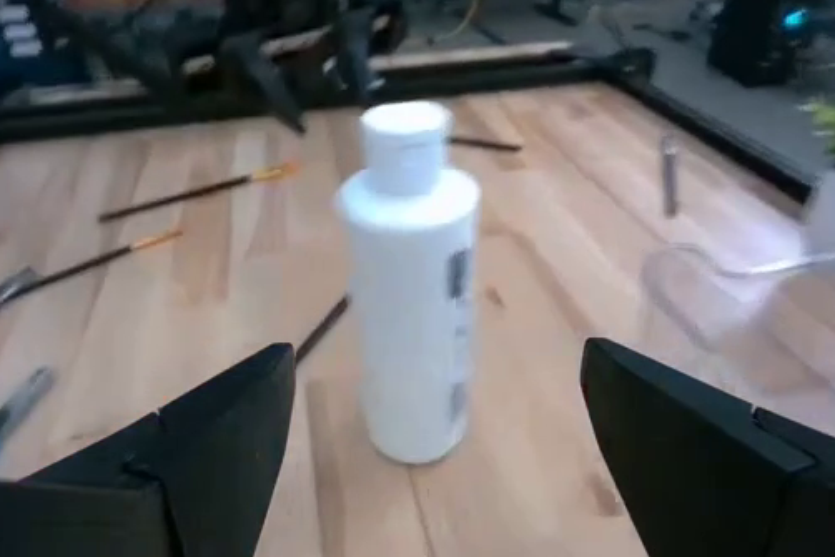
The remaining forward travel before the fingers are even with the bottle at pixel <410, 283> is 81 millimetres.
